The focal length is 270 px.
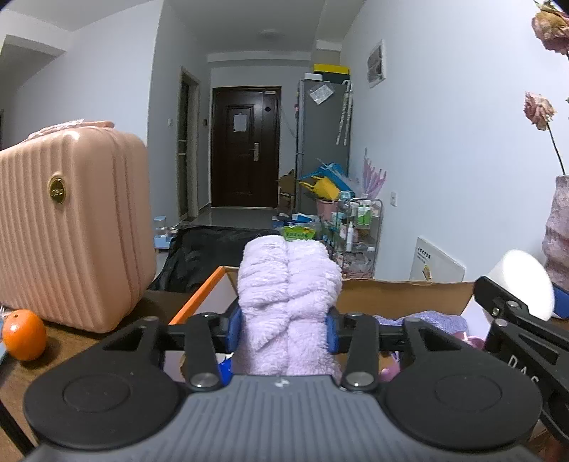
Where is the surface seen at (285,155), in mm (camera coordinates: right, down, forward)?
(42, -1384, 4352)

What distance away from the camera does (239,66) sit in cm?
377.5

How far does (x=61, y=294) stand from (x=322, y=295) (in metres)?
0.284

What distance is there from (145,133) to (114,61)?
3.132 ft

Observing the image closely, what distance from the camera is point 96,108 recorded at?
77.39 inches

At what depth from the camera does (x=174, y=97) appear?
261.3cm

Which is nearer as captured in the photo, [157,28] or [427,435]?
[427,435]

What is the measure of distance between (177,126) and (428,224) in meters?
2.913

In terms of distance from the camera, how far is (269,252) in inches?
6.04

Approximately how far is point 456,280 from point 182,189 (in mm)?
3362

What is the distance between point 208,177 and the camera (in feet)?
14.300

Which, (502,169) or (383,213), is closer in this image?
(502,169)

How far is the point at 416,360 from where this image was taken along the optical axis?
0.064 metres

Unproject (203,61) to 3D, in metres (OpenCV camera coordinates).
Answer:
(-1.252, -2.766, 3.386)

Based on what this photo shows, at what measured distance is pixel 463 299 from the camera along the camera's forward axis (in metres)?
0.276

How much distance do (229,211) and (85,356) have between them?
434.8 cm

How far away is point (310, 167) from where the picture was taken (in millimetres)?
2693

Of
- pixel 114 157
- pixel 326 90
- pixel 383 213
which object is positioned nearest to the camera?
pixel 114 157

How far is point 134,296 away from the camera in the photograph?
0.914 feet

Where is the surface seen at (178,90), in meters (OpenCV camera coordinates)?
(-1.260, -1.774, 2.680)

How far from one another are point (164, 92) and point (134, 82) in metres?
0.422

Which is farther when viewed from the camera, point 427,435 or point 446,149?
point 446,149

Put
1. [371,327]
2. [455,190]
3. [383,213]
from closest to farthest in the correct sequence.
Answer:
[371,327] < [455,190] < [383,213]
